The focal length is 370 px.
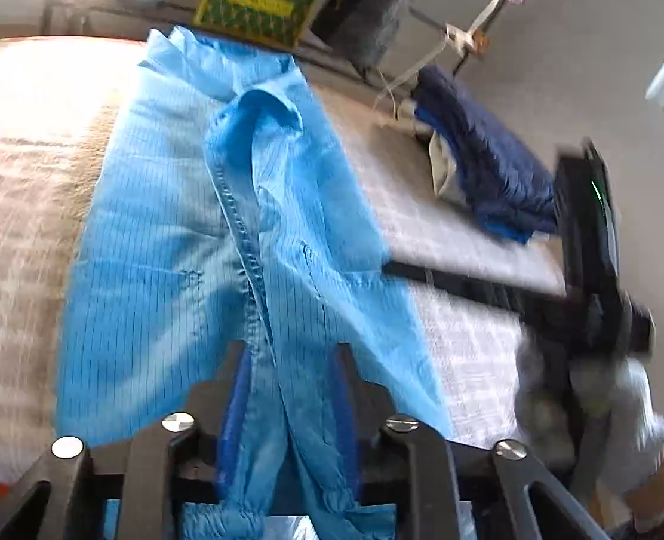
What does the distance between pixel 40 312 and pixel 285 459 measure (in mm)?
192

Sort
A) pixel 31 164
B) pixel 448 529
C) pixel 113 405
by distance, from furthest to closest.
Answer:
pixel 31 164, pixel 113 405, pixel 448 529

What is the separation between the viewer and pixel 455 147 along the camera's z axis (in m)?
0.544

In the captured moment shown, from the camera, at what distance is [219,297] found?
246 mm

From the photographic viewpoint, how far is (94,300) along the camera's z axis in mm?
198

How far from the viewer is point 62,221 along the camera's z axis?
0.237m

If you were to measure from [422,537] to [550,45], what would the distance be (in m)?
1.817

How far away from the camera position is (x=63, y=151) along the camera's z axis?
283 mm

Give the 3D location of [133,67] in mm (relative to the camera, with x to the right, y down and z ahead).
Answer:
(-290, -308, 432)

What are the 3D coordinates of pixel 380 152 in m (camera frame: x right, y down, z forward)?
(0.083, -0.191, 0.579)

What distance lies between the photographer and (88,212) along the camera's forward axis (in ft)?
0.773

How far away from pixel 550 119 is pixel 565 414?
148.0 cm

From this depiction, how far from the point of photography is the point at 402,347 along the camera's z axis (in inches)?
12.06

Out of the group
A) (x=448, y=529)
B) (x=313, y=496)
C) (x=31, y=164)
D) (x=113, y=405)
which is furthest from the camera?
(x=31, y=164)

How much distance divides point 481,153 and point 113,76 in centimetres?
55.6

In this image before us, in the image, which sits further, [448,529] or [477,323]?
[477,323]

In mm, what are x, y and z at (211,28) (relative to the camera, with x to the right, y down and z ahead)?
(-339, -728, 883)

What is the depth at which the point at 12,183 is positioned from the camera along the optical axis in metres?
0.234

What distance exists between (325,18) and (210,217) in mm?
1027

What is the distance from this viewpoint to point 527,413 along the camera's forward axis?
210 millimetres

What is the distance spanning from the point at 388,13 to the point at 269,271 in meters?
0.935

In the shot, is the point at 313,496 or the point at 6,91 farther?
the point at 6,91

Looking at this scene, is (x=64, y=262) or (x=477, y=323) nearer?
(x=64, y=262)
